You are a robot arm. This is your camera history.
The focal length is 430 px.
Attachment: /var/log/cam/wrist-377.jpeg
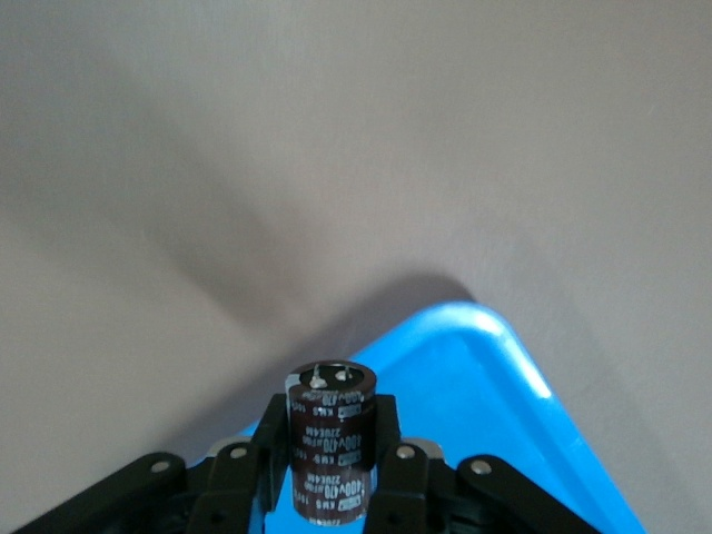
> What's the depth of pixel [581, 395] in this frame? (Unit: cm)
around 25.6 centimeters
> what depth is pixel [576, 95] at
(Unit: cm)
around 21.5 centimeters
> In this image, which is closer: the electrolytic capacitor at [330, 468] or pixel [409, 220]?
the electrolytic capacitor at [330, 468]
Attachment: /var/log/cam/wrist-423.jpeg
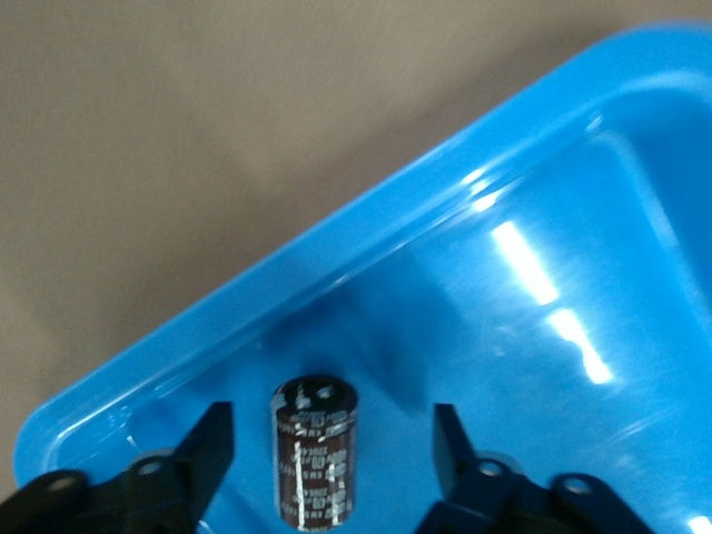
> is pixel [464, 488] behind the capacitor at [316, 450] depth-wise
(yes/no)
no
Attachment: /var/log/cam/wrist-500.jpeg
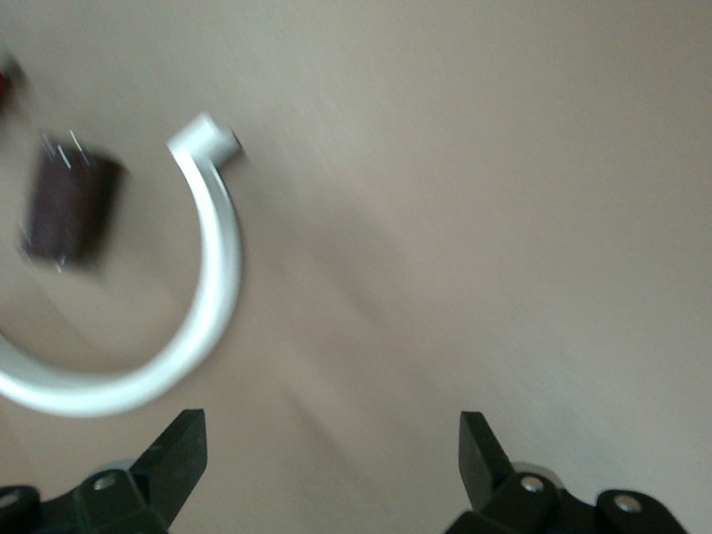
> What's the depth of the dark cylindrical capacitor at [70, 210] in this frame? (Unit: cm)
around 21.0 centimeters
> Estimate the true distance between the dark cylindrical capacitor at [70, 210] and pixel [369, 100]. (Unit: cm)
around 15.8 centimeters
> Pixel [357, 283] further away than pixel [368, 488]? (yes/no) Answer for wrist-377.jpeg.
yes
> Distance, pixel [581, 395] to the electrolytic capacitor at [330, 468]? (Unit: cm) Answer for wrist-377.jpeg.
around 18.6 centimeters
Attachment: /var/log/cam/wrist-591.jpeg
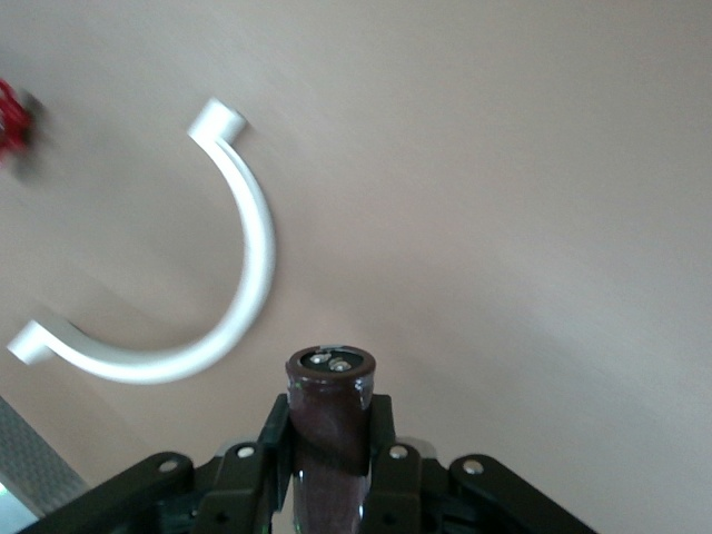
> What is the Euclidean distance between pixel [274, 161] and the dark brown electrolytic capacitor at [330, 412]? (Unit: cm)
around 17.0 centimeters
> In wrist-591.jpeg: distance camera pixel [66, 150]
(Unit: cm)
around 25.7 centimeters
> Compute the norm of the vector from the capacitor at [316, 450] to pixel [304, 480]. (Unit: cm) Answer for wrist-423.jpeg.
around 1.2 centimeters
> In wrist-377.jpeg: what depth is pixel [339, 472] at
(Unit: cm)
around 13.6 centimeters
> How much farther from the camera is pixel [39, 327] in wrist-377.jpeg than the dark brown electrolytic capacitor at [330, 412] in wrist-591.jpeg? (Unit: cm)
9.2 centimeters
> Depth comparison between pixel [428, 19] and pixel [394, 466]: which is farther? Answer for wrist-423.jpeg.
pixel [394, 466]
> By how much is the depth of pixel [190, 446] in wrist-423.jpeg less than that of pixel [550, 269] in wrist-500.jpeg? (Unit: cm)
9.4 centimeters
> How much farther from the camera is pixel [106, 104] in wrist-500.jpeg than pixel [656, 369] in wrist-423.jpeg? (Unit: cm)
7.3 centimeters
